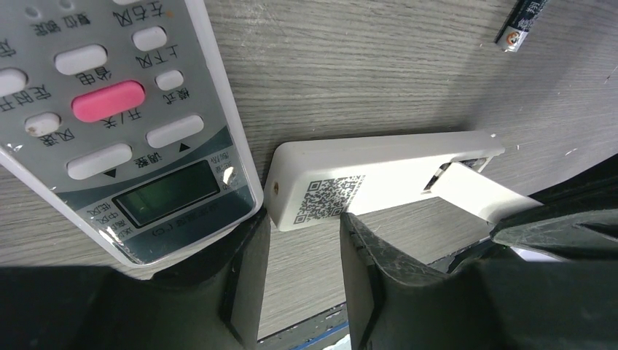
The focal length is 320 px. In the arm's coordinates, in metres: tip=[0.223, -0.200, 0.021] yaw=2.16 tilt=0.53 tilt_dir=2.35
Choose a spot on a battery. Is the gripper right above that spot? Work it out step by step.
Battery: pixel (507, 41)
Where the gripper would land: (302, 214)
Error right in the picture ≈ 0.113 m
Error up in the picture ≈ 0.061 m
Picture right, in the arm's axes = (cos(yaw), sin(yaw)) = (cos(2.16), sin(2.16)) = (-0.556, 0.831)
Picture up, in the arm's axes = (-sin(yaw), cos(yaw)) = (-0.831, -0.556)
Move = error right × picture right + error up × picture up = 0.113 × (-0.556, 0.831) + 0.061 × (-0.831, -0.556) = (-0.114, 0.060) m
Target = tip + move = (0.223, -0.200) + (-0.114, 0.060) = (0.109, -0.140) m
Distance to move = √((-0.114)² + 0.060²) = 0.129 m
Lined up (within 0.02 m)? 0.129 ≥ 0.02, so no
